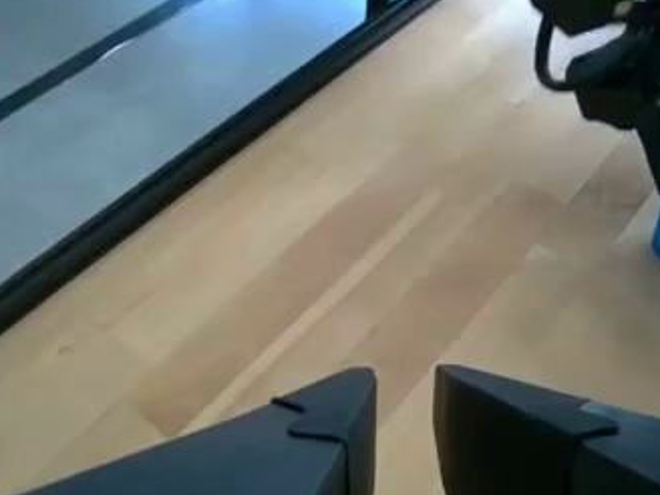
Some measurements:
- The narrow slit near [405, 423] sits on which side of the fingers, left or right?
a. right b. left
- a
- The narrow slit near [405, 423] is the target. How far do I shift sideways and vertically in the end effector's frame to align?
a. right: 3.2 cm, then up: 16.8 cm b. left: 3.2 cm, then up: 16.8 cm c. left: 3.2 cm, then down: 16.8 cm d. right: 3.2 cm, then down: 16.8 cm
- d
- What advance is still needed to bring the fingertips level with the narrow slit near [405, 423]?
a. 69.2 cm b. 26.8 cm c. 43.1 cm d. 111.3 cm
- b
